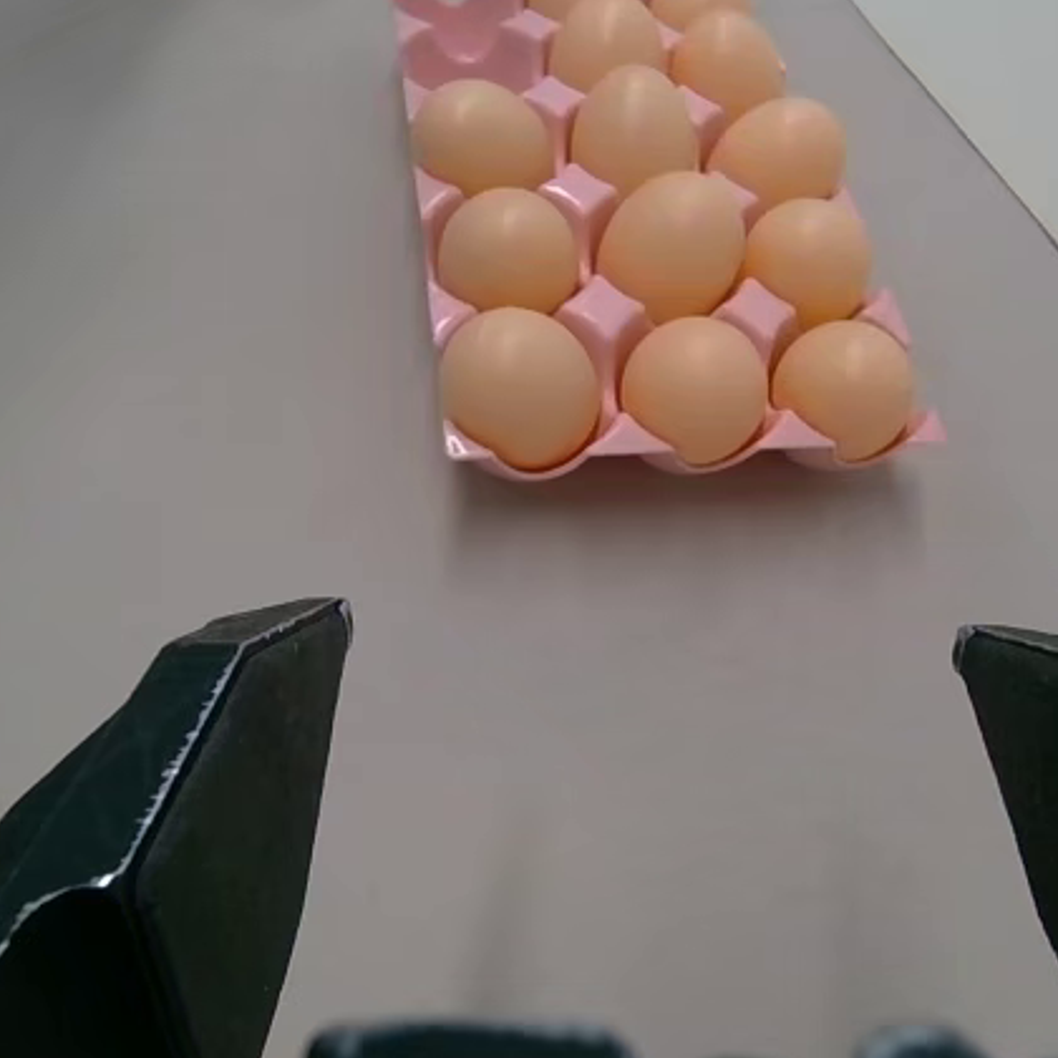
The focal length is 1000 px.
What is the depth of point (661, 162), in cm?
30.6
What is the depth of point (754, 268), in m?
0.291
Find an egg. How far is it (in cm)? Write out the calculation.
Pixel: (696, 379)
Edges: (648, 336), (750, 437)
Span in pixels = √((750 - 648)² + (437 - 336)²) = 144 px
Real span ≈ 3.8 cm
Depth = focal length × real span / span in pixels = 1000 × 3.8 / 144 = 26.4 cm
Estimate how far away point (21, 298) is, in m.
0.289
